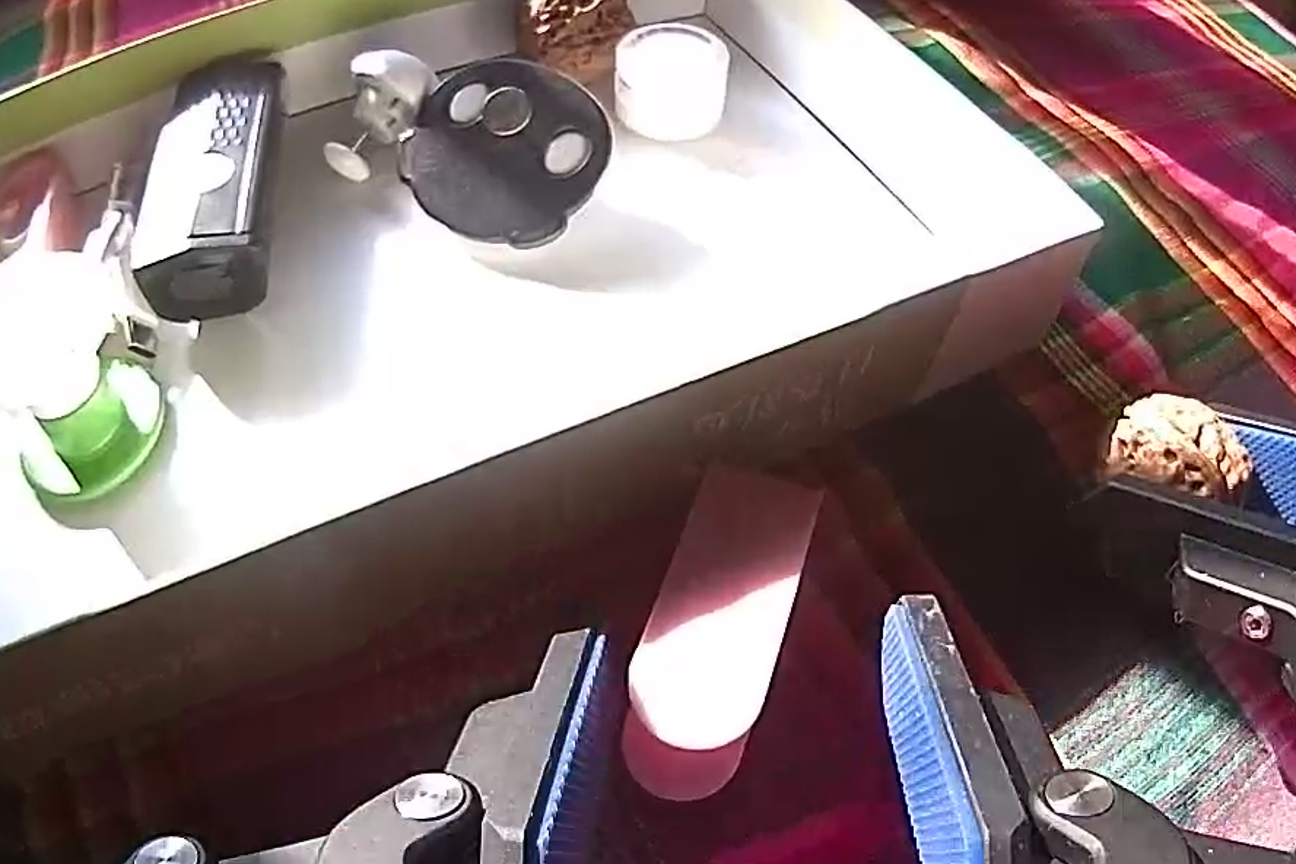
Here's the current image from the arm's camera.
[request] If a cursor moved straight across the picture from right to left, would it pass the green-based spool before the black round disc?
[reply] no
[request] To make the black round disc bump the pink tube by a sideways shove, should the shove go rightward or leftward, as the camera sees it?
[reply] rightward
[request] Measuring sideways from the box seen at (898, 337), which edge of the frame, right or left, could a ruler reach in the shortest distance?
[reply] right
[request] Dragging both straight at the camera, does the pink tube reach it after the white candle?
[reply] no
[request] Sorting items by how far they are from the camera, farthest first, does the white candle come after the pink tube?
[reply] no
